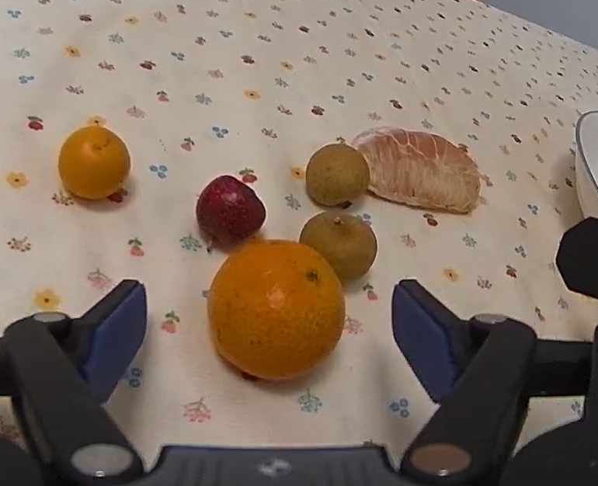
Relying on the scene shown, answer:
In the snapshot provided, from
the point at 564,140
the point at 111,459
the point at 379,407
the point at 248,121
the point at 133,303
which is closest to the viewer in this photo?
the point at 111,459

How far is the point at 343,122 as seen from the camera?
289 millimetres

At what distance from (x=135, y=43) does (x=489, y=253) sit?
0.656 feet

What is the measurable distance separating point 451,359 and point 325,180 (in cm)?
13.0

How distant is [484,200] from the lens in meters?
0.291

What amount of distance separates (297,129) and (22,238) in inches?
5.59

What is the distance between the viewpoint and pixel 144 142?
22.5cm

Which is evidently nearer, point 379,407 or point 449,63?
point 379,407

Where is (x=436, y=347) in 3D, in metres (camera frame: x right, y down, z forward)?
(0.029, 0.023, 0.120)

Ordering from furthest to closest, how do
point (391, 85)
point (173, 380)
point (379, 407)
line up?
1. point (391, 85)
2. point (379, 407)
3. point (173, 380)

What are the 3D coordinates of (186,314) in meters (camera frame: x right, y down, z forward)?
(-0.036, 0.023, 0.182)

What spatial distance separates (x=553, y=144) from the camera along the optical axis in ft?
1.211

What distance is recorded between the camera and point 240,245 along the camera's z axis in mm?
209

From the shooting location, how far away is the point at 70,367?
0.282ft

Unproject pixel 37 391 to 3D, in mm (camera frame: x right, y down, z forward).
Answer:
(-38, 23, 77)

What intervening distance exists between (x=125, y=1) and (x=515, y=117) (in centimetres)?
26.6

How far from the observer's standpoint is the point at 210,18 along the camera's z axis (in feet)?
1.022

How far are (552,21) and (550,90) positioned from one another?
1.050 meters

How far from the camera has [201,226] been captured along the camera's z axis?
208mm

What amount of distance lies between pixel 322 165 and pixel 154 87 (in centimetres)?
8.7

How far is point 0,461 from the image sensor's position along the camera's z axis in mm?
58

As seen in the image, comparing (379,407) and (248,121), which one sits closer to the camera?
(379,407)

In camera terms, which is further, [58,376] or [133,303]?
[133,303]
